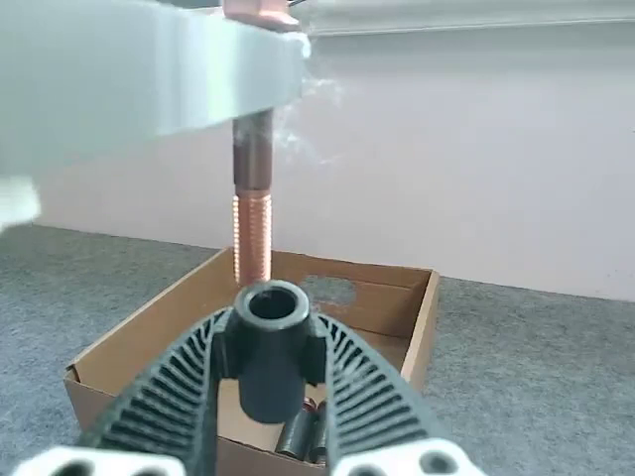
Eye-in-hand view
how far is it the spot at column 306, row 215 to the spot at column 484, row 326
Give it in cm.
Answer: 21.7
From where the camera is, is the spot at column 488, row 420 the more distant one compared to the spot at column 458, row 237? Yes or no?
Answer: no
What's the distance to the spot at column 250, row 211 from the camera position? Give it in cm.
Answer: 11.2
